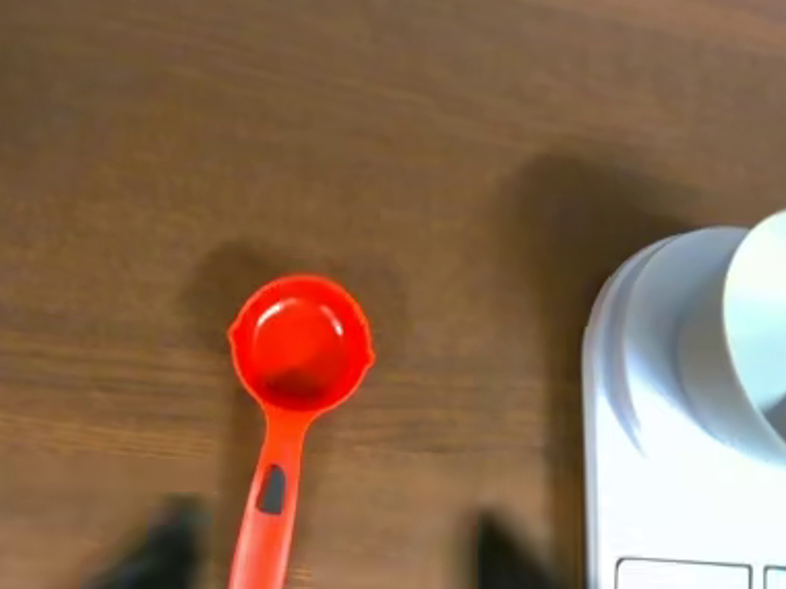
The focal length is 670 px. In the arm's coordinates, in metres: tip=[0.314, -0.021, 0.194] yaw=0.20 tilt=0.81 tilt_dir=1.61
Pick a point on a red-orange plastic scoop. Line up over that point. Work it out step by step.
Red-orange plastic scoop: pixel (300, 346)
Going straight down, the gripper lands at: (261, 537)
Offset right in the image ≈ 0.014 m
Offset up in the image ≈ 0.082 m
Image right, in the arm's axes = (cos(yaw), sin(yaw)) = (cos(0.20), sin(0.20)) = (0.980, 0.199)
Image up, in the arm's axes = (-sin(yaw), cos(yaw)) = (-0.199, 0.980)
Move = offset right × image right + offset up × image up = 0.014 × (0.980, 0.199) + 0.082 × (-0.199, 0.980) = (-0.003, 0.083) m
New position = tip + move = (0.314, -0.021) + (-0.003, 0.083) = (0.311, 0.062) m
Length of the move = √((-0.003)² + 0.083²) = 0.083 m
Lined up before the move (within 0.02 m)? 0.083 ≥ 0.02, so no
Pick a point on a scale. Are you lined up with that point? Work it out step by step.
Scale: pixel (743, 552)
Going straight down, the gripper lands at: (261, 537)
Offset right in the image ≈ 0.217 m
Offset up in the image ≈ -0.004 m
Image right, in the arm's axes = (cos(yaw), sin(yaw)) = (cos(0.20), sin(0.20)) = (0.980, 0.199)
Image up, in the arm's axes = (-sin(yaw), cos(yaw)) = (-0.199, 0.980)
Move = offset right × image right + offset up × image up = 0.217 × (0.980, 0.199) + (-0.004) × (-0.199, 0.980) = (0.213, 0.039) m
New position = tip + move = (0.314, -0.021) + (0.213, 0.039) = (0.527, 0.018) m
Length of the move = √(0.213² + 0.039²) = 0.217 m
Lined up (within 0.02 m)? 0.217 ≥ 0.02, so no
